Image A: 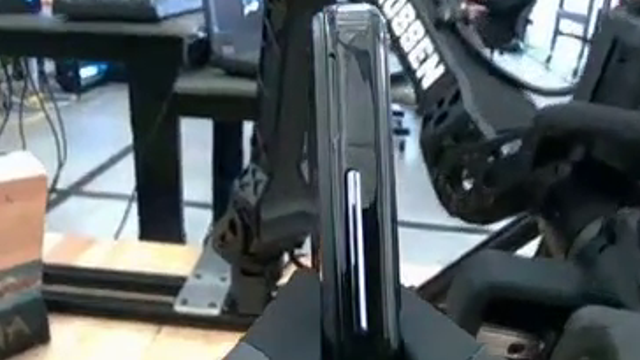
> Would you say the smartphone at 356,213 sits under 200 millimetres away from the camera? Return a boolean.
True
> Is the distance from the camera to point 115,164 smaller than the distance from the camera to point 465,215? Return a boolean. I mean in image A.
False
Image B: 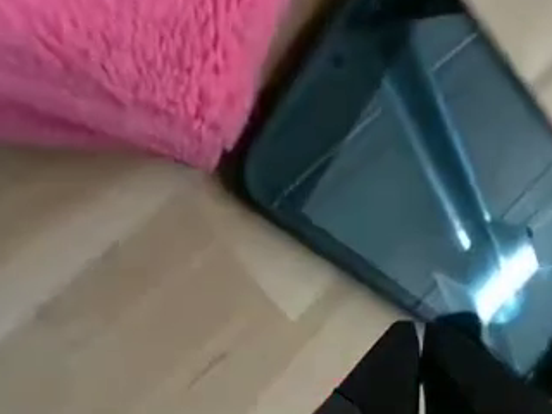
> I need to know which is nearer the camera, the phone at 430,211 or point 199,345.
Point 199,345
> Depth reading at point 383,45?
149 millimetres
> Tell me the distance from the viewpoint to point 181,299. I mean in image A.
633 millimetres
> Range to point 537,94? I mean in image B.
179 millimetres
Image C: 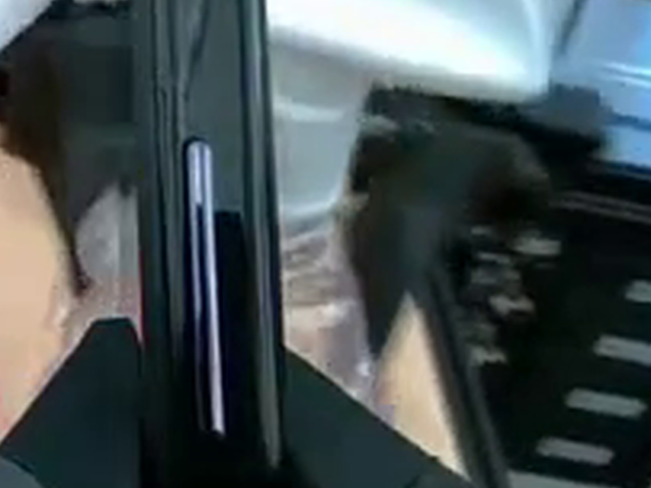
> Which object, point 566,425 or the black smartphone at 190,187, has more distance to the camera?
Point 566,425
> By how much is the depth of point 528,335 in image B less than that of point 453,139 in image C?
84 millimetres
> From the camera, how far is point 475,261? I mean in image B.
177 millimetres
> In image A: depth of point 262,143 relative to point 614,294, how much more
297 millimetres
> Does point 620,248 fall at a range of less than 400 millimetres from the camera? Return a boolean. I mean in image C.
False
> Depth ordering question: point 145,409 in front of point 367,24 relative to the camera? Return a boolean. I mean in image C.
True
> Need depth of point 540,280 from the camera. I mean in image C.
718 millimetres
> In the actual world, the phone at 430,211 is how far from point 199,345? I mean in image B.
77 millimetres
